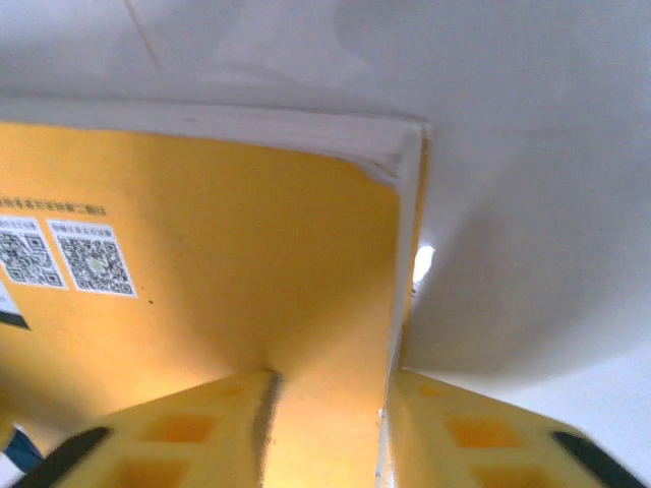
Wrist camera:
Operator: How far off is the spot at (649, 225) from whoever took this picture?
Robot: 6.1 centimeters
Operator: Estimate, in the real 3D scene, the distance from the spot at (430, 444) to the spot at (604, 198).
Robot: 4.6 centimeters
Operator: the spot at (269, 273) further than 4 centimeters from cam
Write 1 for yes and 0 for no.
Robot: 1
Operator: From the camera, how far is the spot at (578, 413)?
Robot: 8.7 centimeters
Operator: How far from the camera would you say the spot at (550, 324) is?
Robot: 7.6 centimeters
Operator: Give me the range from the camera to the spot at (430, 444).
Robot: 6.0 centimeters
